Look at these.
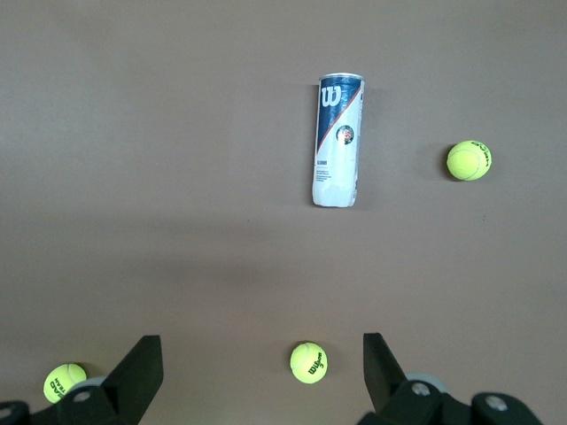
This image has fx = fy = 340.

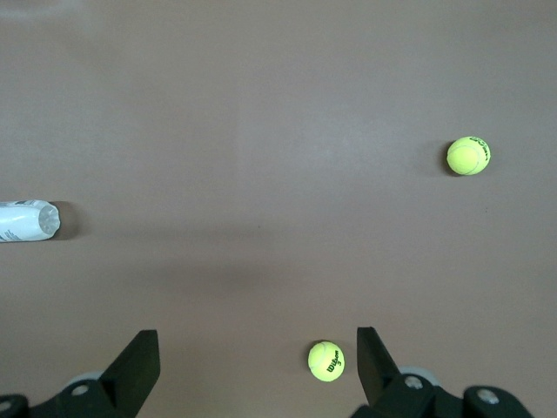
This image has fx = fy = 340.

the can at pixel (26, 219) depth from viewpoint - 0.58 metres
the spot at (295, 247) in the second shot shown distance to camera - 0.65 metres
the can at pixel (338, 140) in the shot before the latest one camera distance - 0.54 metres
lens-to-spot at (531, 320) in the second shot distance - 0.65 metres
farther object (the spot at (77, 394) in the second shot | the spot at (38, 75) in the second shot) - the spot at (38, 75) in the second shot
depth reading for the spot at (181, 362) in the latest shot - 0.68 metres
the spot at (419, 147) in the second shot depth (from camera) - 0.62 metres
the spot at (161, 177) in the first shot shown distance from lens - 0.62 metres
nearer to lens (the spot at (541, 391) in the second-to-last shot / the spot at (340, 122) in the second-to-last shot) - the spot at (340, 122) in the second-to-last shot
